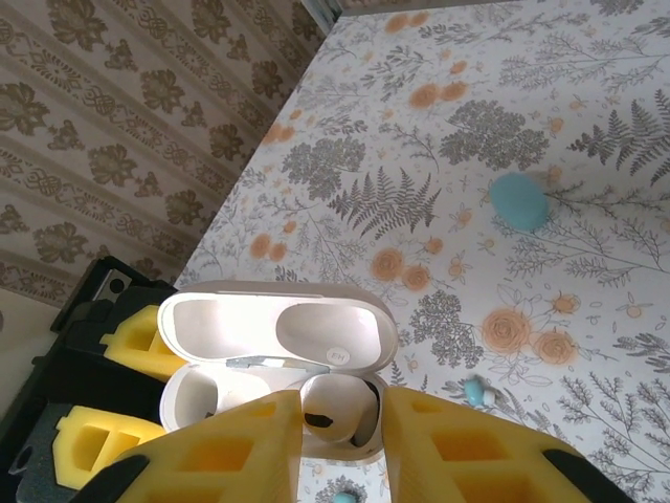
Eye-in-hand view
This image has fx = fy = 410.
Q: Suppose the small teal earbud at [476, 393] were placed in the white earbud at [335, 403]'s spot. Would it appear smaller in the camera image than it does now? Answer in JSON.
A: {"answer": "no"}
Q: A rangefinder aimed at the white earbud at [335, 403] accidentally measured the small teal earbud at [476, 393] instead. Is the resulting reading for the white earbud at [335, 403] too low or too high? Answer in JSON.
A: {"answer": "too high"}
Q: Quick one: tapping the white earbud at [335, 403] to move it farther from the small teal earbud at [476, 393]. left or right side, as seen in the image? Answer in JSON.
A: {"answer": "right"}
Q: Which of the gripper's sides, right or left, faces away from the small teal earbud at [476, 393] from the wrist camera's view? Answer in JSON.
A: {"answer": "left"}
